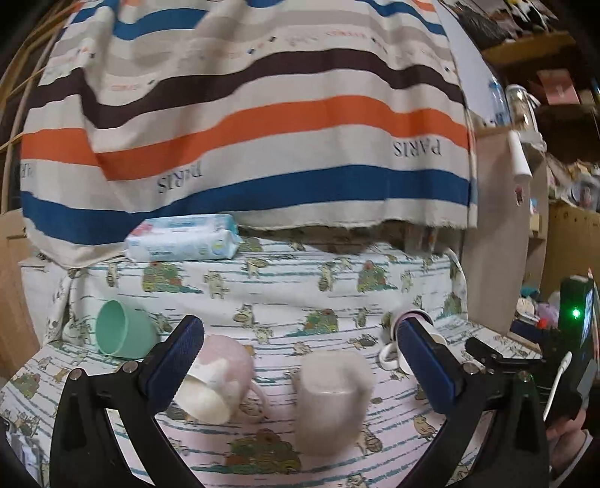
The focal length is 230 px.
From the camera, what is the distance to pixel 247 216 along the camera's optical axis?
0.450m

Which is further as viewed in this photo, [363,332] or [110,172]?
[363,332]

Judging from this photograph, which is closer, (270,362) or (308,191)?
(270,362)

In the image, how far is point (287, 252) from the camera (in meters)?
0.468

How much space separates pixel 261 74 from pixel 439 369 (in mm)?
502

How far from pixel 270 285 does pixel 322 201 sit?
0.592 ft

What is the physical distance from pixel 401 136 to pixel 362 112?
0.136 m

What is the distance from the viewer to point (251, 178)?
414mm

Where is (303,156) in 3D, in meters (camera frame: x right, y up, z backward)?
(0.009, 0.176, -0.406)

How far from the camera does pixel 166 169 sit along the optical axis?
0.388 metres

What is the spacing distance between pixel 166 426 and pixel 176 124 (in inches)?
19.16

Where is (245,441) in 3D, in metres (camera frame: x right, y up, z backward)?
(-0.058, -0.207, -0.183)

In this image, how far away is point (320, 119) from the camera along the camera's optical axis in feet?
1.258

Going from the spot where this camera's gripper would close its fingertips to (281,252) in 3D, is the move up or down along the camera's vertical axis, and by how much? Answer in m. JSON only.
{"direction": "up", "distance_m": 0.032}

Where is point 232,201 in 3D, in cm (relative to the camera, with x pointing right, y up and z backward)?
(-13.0, 9.7, -43.1)

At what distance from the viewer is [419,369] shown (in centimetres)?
7.8

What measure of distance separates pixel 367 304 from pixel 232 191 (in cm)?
35.2

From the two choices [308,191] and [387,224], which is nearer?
[308,191]

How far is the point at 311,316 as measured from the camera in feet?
1.438

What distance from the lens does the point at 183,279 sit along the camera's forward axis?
355 millimetres

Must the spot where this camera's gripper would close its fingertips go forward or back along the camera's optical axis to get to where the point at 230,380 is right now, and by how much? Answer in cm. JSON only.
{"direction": "forward", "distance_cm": 7.6}

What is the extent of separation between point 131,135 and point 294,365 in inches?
19.45

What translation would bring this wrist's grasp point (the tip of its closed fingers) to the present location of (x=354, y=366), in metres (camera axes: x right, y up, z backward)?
(0.051, -0.072, -0.059)

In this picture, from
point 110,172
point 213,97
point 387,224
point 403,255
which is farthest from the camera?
point 387,224

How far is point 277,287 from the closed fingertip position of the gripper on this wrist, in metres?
0.270

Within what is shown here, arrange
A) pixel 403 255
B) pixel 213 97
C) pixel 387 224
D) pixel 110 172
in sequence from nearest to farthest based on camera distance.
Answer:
pixel 110 172 < pixel 213 97 < pixel 403 255 < pixel 387 224

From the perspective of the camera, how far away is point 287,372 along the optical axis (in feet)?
1.034
